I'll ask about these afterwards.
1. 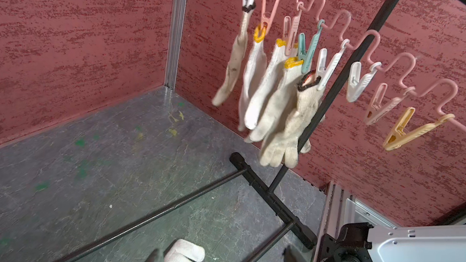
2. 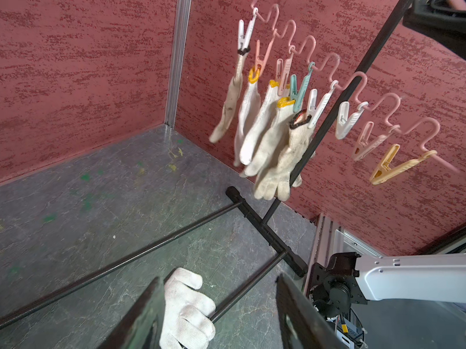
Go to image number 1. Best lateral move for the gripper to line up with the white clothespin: right.
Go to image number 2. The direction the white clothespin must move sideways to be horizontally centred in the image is left.
